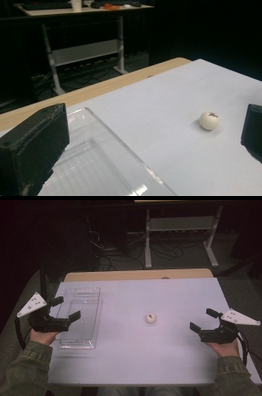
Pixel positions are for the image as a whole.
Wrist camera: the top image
Compared with the tray at [88, 118], pixel [199, 116] is farther from the lens by 9 cm.
Compared with pixel [84, 186], the ball at [209, 121] is farther from the lens by 8 cm.
The distance from the camera to pixel [200, 158] comes out to 32 cm.
The depth of pixel [65, 178] is 29 cm.
Seen from the camera, pixel [72, 159] lies at a depth of 32 cm.
The distance between the lens and pixel [88, 138] is 36 cm.
From the viewpoint of this photo, pixel [23, 13] is 117 cm away.
